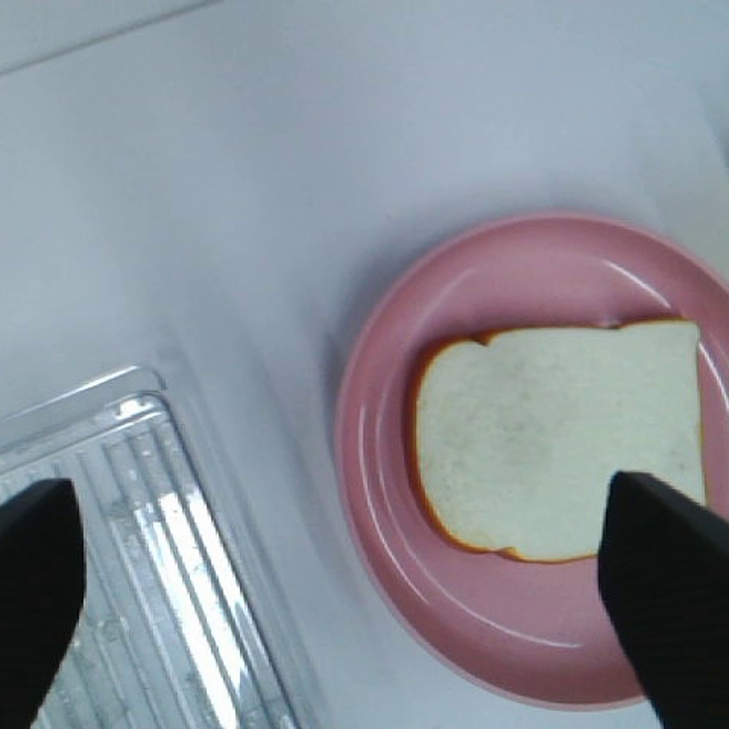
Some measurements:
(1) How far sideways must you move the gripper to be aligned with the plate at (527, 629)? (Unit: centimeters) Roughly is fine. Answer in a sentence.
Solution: The lateral shift required before the jaws line up with the plate at (527, 629) is 9 cm right.
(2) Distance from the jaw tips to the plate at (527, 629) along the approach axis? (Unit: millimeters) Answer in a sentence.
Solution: Depth-wise, along the approach, the plate at (527, 629) lies in front of the fingers by 162 mm.
